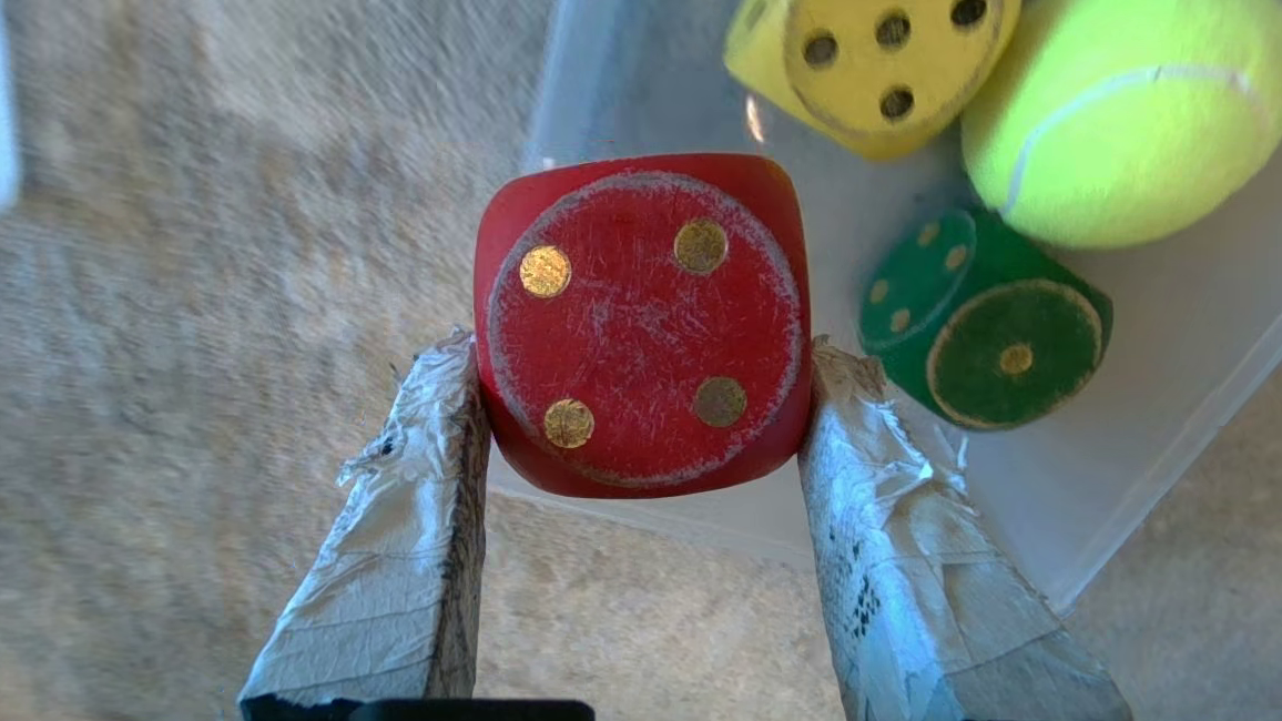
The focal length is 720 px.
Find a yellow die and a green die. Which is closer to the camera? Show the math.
Yellow die: pixel (872, 68), depth ≈ 15.7 cm
Green die: pixel (985, 325), depth ≈ 18.5 cm
Compare the depths: 15.7 < 18.5
Answer: yellow die
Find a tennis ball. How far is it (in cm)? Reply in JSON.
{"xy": [1128, 109], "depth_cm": 15.2}
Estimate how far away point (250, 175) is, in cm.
23.5
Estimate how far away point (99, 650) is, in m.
0.361
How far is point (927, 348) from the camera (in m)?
0.191
